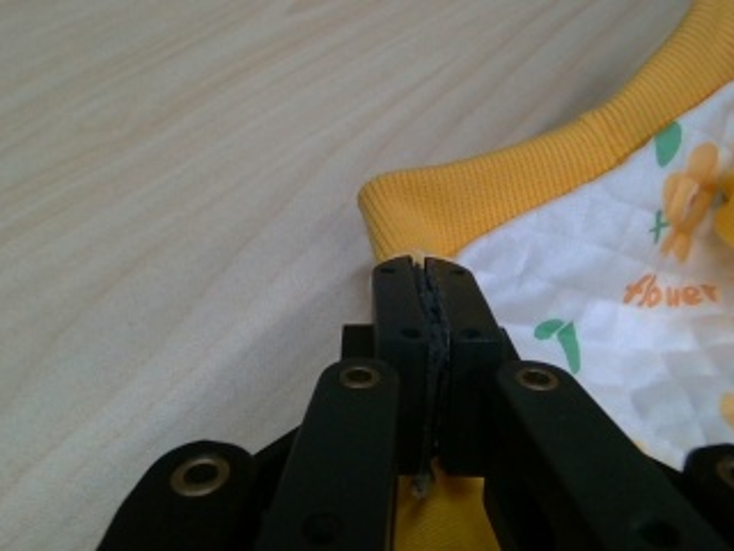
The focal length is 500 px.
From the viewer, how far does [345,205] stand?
0.153m

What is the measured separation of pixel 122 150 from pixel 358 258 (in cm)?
8.2

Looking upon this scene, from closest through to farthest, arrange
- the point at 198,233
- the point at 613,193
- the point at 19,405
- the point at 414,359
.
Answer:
the point at 414,359 → the point at 613,193 → the point at 19,405 → the point at 198,233

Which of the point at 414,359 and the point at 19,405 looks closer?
the point at 414,359

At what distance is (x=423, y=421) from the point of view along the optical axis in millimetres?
78

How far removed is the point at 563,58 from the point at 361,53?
0.249ft

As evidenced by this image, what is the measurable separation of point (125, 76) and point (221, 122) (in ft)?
0.127

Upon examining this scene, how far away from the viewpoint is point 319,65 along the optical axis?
0.176 meters

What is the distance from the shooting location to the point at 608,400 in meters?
0.099

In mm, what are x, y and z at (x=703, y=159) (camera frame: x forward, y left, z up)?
(114, -78, 27)

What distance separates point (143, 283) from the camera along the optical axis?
139 mm

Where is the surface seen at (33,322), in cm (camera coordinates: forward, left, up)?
(13.3, 8.8, -1.2)

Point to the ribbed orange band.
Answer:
(510, 182)

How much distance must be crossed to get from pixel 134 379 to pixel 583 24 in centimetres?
20.3

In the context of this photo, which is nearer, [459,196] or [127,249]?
[459,196]

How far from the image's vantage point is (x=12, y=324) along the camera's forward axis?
132 millimetres

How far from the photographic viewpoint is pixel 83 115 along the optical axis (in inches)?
6.35

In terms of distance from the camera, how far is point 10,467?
0.387 ft
